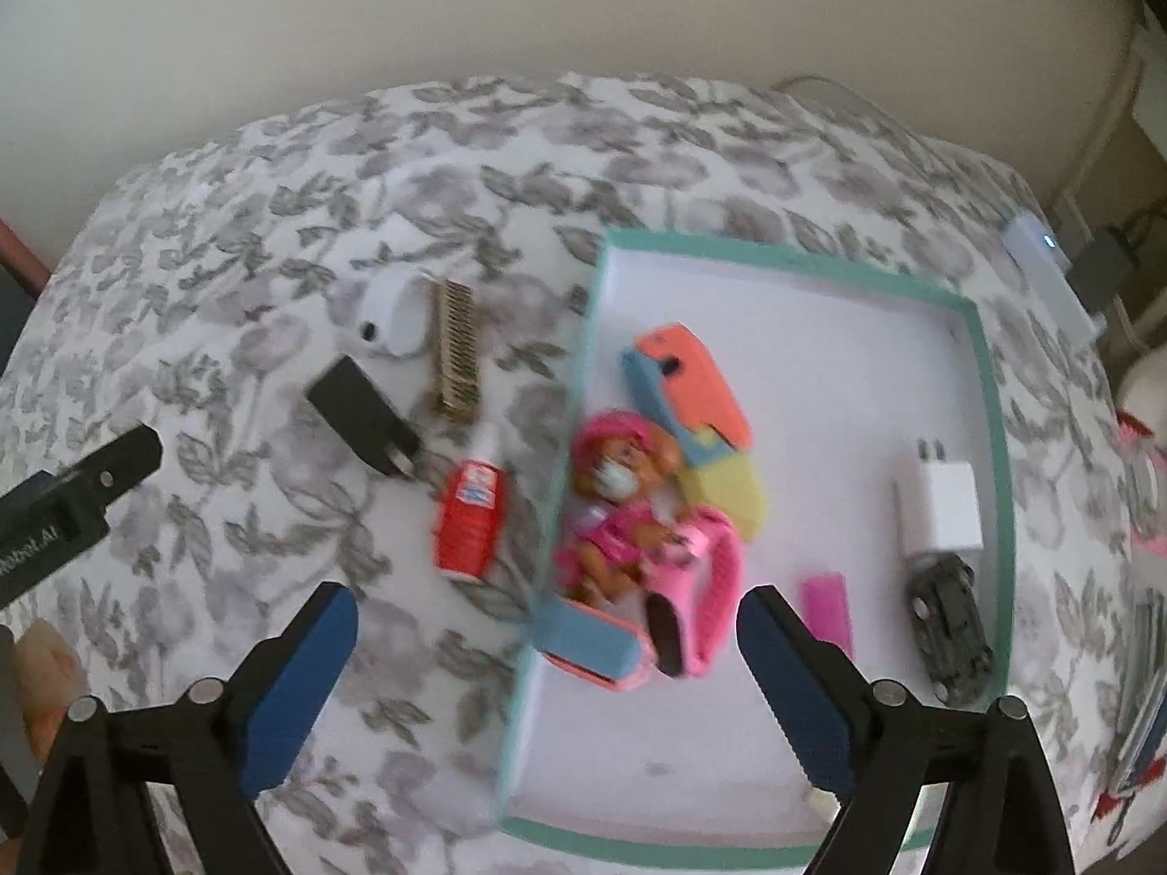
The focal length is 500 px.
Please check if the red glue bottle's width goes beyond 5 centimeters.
nope
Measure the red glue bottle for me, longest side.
about 7.4 centimeters
